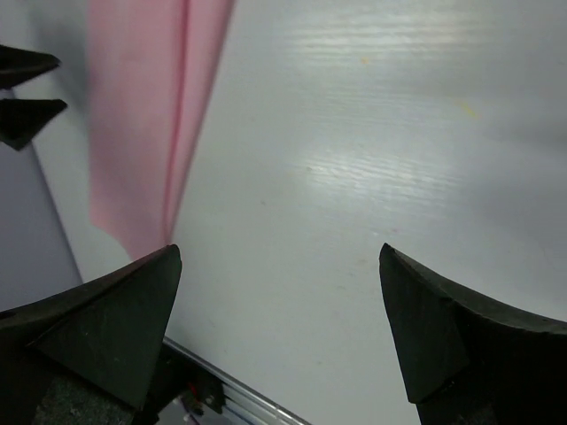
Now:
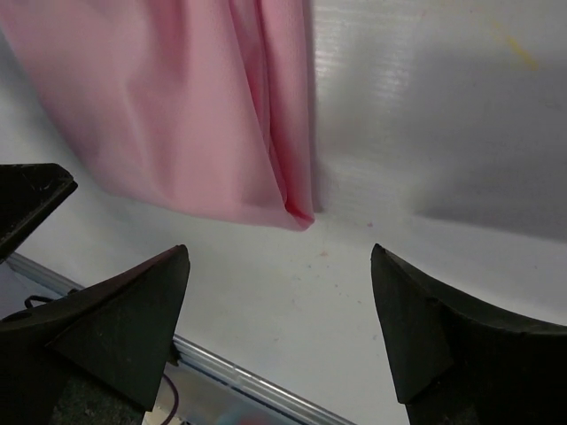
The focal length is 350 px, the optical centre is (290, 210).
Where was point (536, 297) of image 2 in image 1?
[514, 278]
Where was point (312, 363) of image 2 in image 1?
[350, 387]
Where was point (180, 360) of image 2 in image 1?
[224, 407]
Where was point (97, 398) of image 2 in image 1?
on the gripper
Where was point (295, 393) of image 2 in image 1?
out of view
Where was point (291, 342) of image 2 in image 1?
[332, 362]
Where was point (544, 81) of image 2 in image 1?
[481, 125]
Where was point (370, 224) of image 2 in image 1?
[394, 230]
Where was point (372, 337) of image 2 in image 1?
hidden
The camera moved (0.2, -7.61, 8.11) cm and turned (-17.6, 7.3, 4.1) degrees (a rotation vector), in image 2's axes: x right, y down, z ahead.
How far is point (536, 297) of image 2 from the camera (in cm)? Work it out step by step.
Match in image 1: (514, 278)
Lens distortion: small
With the camera's turn undone = (514, 278) rotated by (17.6, -7.3, -4.1) degrees = (455, 155)
Parallax in y = 155 - 297 = -142 px
Pixels from centre = 155 - 210 = -55 px
Depth = (focal length · move down - pixels from centre · move ahead) / parallax = (350 · (-7.61) - (-55) · 8.11) / (-142) = (-2663.5 - (-446.05)) / (-142) = -2217.45 / (-142) = 15.6 cm
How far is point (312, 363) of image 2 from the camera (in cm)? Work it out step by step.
Match in image 1: (350, 387)
Lens distortion: small
With the camera's turn undone = (350, 387) rotated by (17.6, -7.3, -4.1) degrees = (309, 263)
Parallax in y = 263 - 363 = -100 px
Pixels from centre = 263 - 210 = 53 px
Depth = (focal length · move down - pixels from centre · move ahead) / parallax = (350 · (-7.61) - 53 · 8.11) / (-100) = (-2663.5 - 429.83) / (-100) = -3093.33 / (-100) = 30.9 cm
